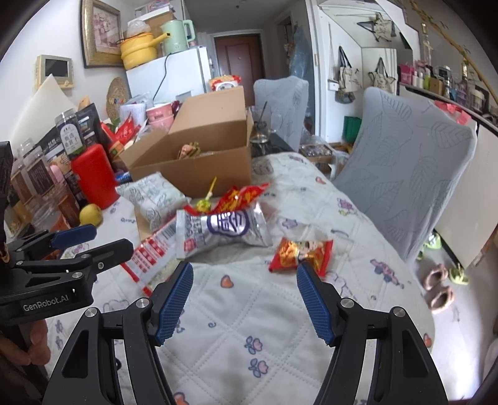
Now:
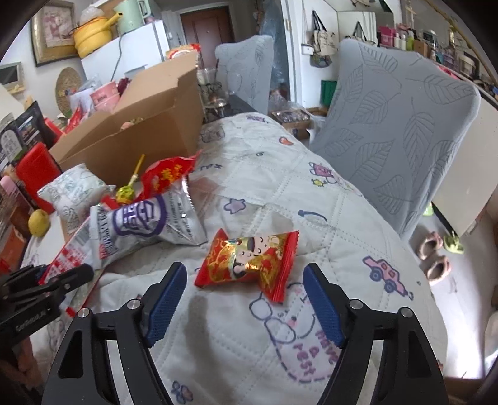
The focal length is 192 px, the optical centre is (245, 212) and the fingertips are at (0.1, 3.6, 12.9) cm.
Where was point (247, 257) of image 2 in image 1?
[306, 251]
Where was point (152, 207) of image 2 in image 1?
[240, 217]
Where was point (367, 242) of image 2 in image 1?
[373, 252]
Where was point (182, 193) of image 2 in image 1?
[256, 211]
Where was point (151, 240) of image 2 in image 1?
[230, 241]
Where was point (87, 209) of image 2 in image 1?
[169, 213]
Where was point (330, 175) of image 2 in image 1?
[351, 208]
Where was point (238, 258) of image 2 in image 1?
[301, 251]
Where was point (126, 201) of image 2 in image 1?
[205, 211]
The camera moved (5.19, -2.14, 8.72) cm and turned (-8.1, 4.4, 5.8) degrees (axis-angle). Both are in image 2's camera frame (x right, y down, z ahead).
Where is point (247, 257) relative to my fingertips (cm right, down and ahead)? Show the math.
Match in image 1: (306, 251)
Lens distortion: too large to triangulate
Depth ≈ 12.1 cm
Right of the camera = (x − centre x) × depth / focal length = (247 − 245) × 12.1 / 192 = 0.1 cm
Down from the camera = (y − centre y) × depth / focal length = (257 − 212) × 12.1 / 192 = 2.8 cm
From the fingertips = (right, down, depth) − fingertips = (0.1, 2.8, 12.1) − (0.1, 3.6, 12.9) = (0.0, -0.8, -0.8) cm
Between the fingers? yes
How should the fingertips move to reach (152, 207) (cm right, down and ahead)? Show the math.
Match in image 1: (240, 217)
Lens distortion: too large to triangulate
Depth ≈ 14.6 cm
Right of the camera ≈ -7.7 cm
Down from the camera ≈ -0.4 cm
From the fingertips = (right, down, depth) − fingertips = (-7.7, -0.4, 14.6) − (0.1, 3.6, 12.9) = (-7.8, -4.0, 1.7) cm
Between the fingers? no
